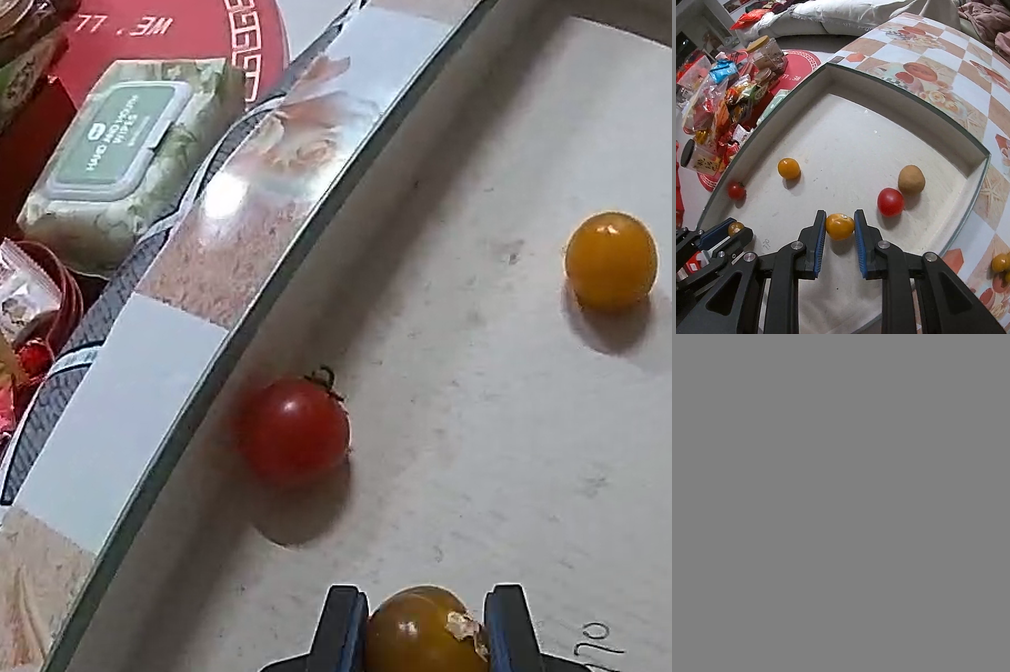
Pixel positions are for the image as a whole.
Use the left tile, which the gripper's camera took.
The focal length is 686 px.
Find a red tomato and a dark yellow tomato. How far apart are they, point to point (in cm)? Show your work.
Red tomato: at (292, 430), depth ≈ 12.9 cm
Dark yellow tomato: at (426, 646), depth ≈ 11.1 cm
Offset in the image plane ≈ 4.4 cm
Depth offset = 12.9 - 11.1 = 1.8 cm
Straight-line distance = √(offset in the image plane² + depth offset²) = √(4.4² + 1.8²) = 4.8 cm
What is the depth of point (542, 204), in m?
0.168
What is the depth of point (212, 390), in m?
0.119
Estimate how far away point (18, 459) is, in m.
0.154
